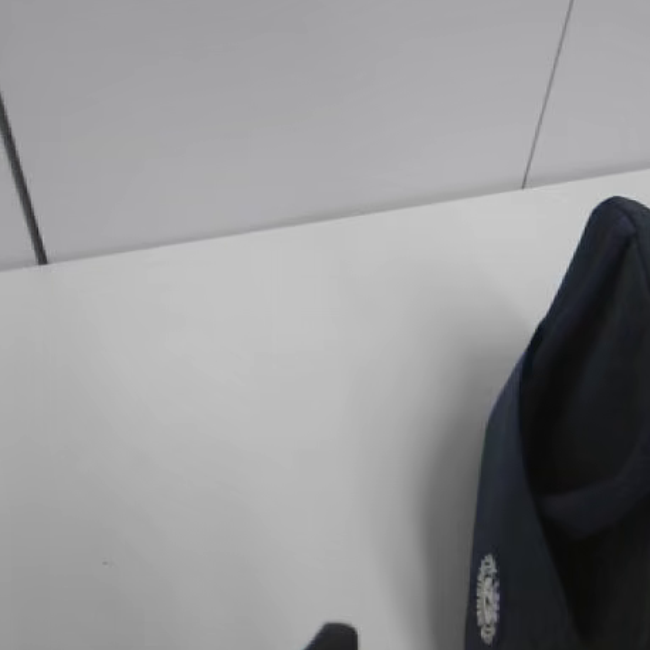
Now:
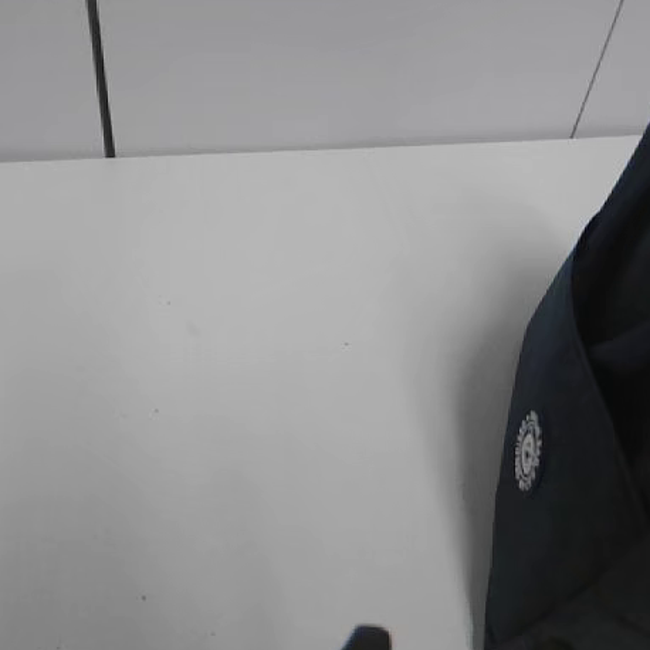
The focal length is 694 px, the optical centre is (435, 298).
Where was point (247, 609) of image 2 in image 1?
out of view
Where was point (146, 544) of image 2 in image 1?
out of view
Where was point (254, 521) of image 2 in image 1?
out of view
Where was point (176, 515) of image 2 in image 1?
out of view
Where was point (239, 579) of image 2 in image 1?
out of view
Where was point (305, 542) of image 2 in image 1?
out of view
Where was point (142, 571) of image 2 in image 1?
out of view
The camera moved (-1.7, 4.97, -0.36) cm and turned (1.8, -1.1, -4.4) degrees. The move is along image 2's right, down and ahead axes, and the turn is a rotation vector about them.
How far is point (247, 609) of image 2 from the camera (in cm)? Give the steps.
Same point in image 1: out of view, so can't triangulate
Depth ~ 23.2 cm
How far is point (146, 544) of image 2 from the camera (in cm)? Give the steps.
Same point in image 1: out of view, so can't triangulate
Depth ~ 23.9 cm
